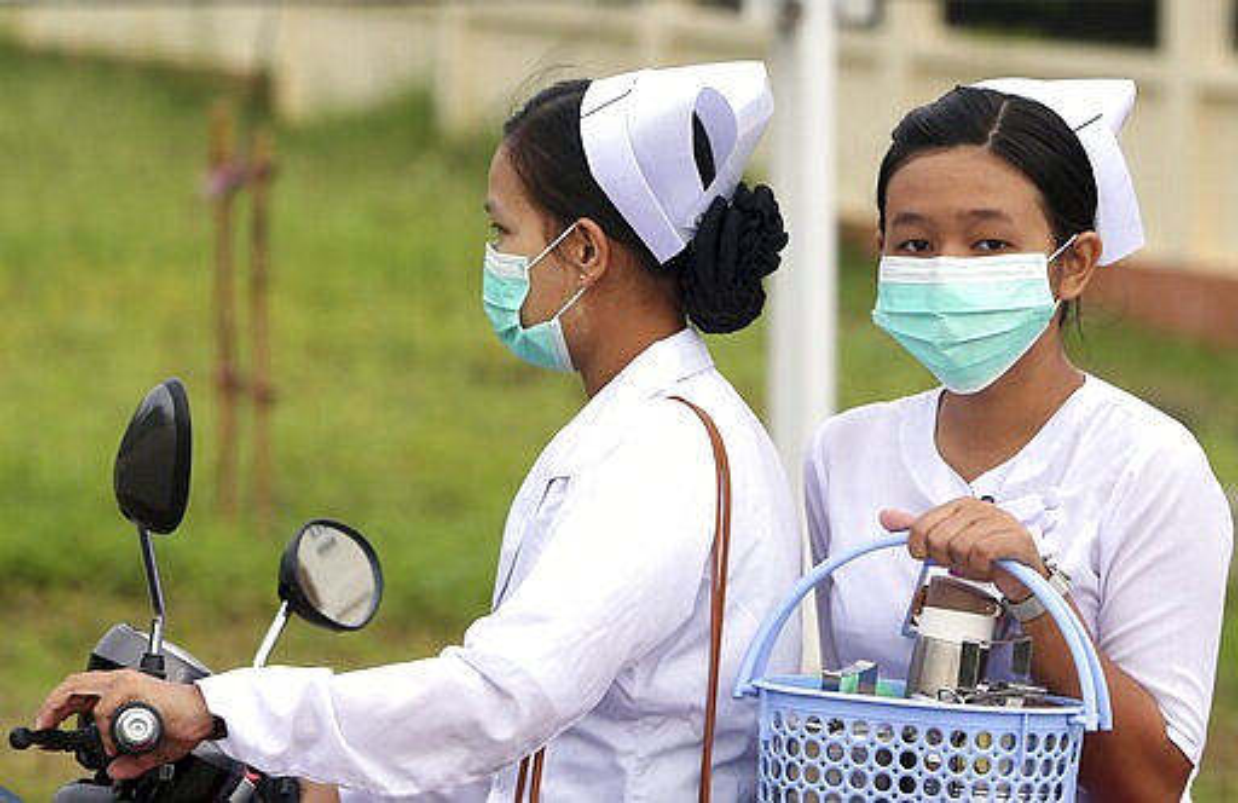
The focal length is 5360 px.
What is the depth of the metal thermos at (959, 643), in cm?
556.6
